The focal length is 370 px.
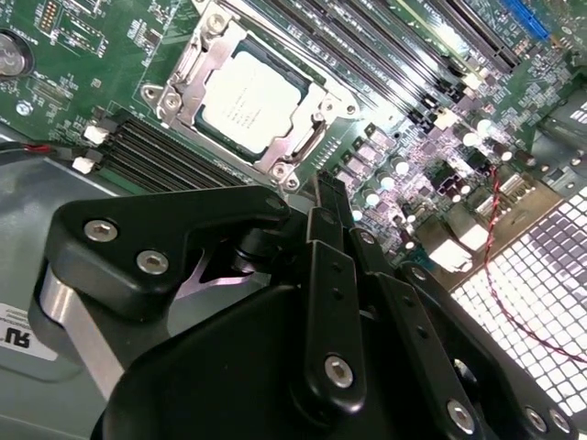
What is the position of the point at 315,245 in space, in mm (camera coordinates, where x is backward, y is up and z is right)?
(-96, -7, 6)

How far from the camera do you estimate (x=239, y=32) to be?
0.174 m

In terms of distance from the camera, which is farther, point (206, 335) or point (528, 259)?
point (528, 259)

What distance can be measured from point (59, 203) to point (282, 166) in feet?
0.391

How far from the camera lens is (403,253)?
0.841 ft

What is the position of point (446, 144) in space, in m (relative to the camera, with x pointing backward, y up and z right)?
(-0.214, 0.044, 0.089)

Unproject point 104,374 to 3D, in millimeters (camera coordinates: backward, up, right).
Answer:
(-65, -27, -33)

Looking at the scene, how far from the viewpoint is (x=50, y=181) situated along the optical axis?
196mm

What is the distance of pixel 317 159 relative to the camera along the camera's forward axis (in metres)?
0.217

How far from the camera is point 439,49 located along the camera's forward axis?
18.4cm

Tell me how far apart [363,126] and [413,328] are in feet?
0.483

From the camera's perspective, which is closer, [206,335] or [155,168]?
[206,335]

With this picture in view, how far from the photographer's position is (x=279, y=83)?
186 millimetres

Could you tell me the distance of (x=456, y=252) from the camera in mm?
222

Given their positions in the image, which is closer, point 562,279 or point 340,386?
point 340,386

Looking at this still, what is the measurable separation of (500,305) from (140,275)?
189mm

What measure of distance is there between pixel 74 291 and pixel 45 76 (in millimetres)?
171

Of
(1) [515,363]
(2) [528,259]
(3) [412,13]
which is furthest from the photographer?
(2) [528,259]

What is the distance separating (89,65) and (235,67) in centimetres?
7.6

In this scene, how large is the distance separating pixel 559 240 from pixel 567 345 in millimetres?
54

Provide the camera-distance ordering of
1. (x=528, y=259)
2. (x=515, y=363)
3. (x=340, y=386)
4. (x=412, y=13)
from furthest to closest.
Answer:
1. (x=528, y=259)
2. (x=412, y=13)
3. (x=515, y=363)
4. (x=340, y=386)

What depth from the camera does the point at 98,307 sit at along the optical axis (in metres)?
0.068

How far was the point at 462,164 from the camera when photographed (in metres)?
0.221
